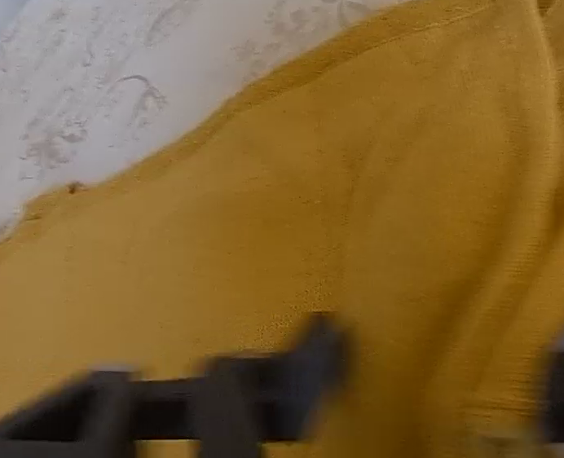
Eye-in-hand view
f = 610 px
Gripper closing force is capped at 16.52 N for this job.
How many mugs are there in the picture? None, no mugs are visible
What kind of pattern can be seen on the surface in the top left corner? Faint floral-like markings
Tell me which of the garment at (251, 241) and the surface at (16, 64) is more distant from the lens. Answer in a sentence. The surface at (16, 64), it's more distant.
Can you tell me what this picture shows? A mustard-yellow piece of fabric lies on a pale patterned surface, with blurry dark gripper parts at the bottom of the view.
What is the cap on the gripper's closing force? 16.52 N
